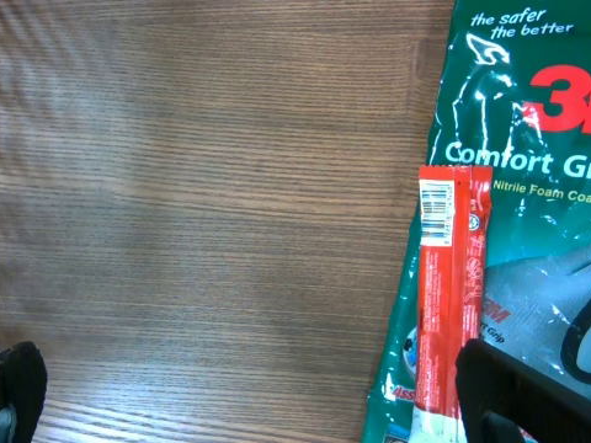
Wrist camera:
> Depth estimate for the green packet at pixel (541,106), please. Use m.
0.181 metres
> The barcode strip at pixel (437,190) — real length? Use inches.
1.2 inches
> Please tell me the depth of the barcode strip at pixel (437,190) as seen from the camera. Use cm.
19.3 centimetres
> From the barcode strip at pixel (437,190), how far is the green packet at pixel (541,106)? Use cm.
5.8 centimetres
